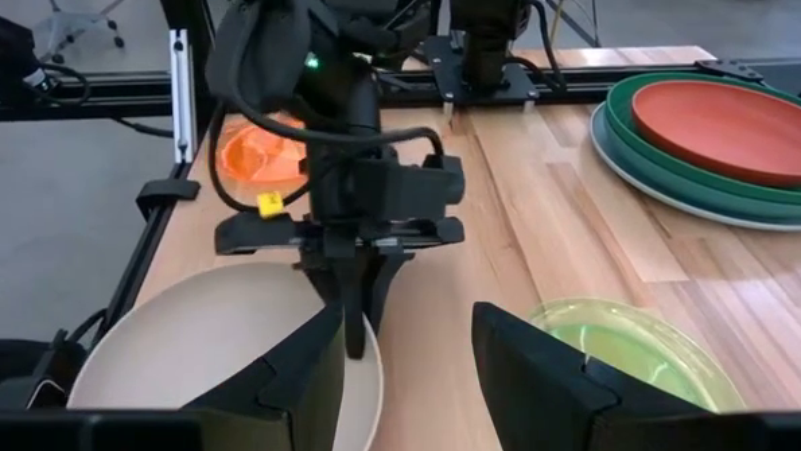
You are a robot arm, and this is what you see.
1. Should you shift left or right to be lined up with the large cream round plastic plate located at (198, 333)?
left
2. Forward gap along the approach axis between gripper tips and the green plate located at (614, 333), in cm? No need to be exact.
19cm
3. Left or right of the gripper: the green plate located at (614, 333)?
right
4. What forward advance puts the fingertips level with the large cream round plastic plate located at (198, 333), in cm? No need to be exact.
19cm
